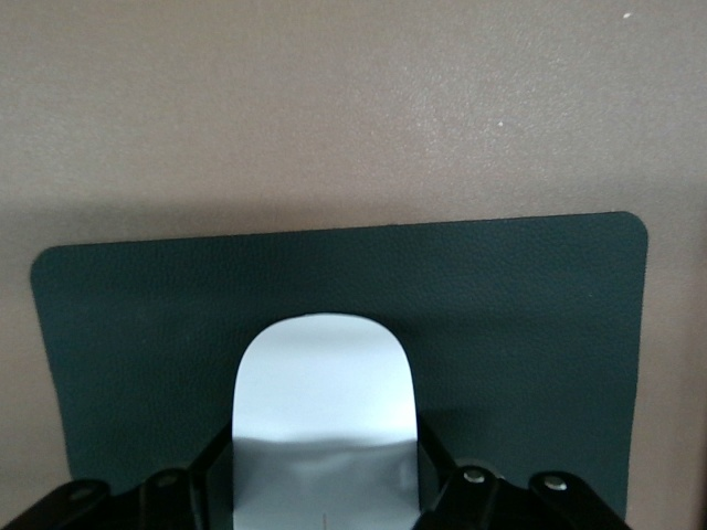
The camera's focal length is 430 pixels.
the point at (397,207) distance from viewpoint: 13.9 centimeters
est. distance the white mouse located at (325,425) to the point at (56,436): 9.8 centimeters
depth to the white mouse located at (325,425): 13.7 centimeters
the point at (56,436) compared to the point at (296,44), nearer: The point at (296,44)
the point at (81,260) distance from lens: 13.8 centimeters
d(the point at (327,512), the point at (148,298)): 9.0 centimeters
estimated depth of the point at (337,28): 12.6 centimeters
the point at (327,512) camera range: 13.4 centimeters
